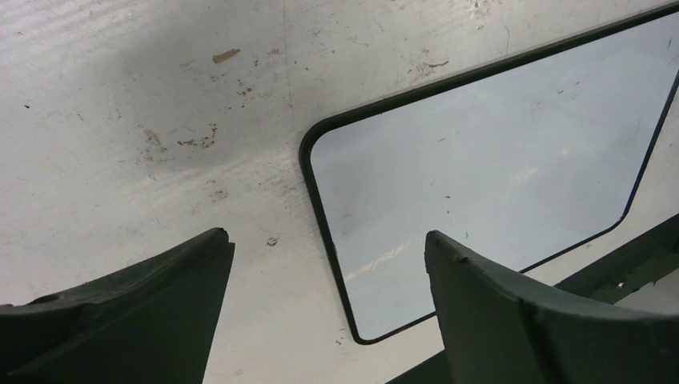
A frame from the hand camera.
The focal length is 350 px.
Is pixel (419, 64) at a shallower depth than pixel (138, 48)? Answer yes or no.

no

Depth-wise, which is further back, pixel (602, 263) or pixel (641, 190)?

pixel (602, 263)

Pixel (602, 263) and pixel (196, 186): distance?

0.439 m

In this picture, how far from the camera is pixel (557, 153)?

0.263 m

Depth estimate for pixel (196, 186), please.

0.180 m

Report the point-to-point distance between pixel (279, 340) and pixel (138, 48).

0.216 m

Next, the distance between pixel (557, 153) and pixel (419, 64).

0.150 m

